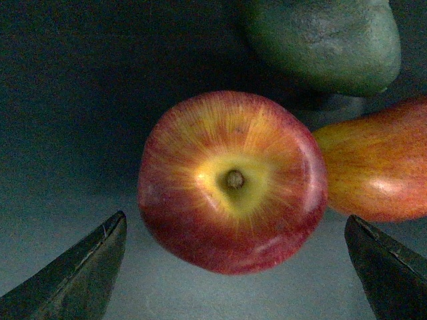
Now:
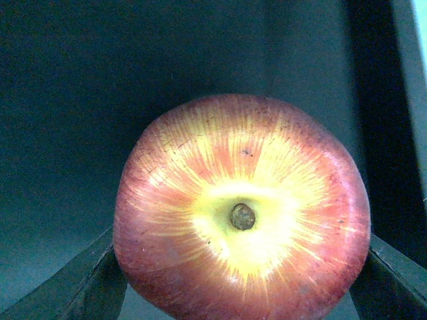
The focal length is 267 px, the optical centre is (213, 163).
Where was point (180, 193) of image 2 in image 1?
moved
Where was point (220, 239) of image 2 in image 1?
moved
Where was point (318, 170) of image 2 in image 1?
moved
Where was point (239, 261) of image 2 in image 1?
moved
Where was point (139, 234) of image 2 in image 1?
moved
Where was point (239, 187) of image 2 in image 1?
moved
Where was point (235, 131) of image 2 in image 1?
moved
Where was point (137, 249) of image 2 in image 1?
moved
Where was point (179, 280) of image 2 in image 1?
moved
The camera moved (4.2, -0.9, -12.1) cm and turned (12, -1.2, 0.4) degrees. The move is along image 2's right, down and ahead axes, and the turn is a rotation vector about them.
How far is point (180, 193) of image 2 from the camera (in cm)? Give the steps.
Same point in image 1: it moved, so can't triangulate
Estimated depth ~ 6.4 cm
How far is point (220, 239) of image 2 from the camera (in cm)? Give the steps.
Same point in image 1: it moved, so can't triangulate
Estimated depth ~ 6.7 cm
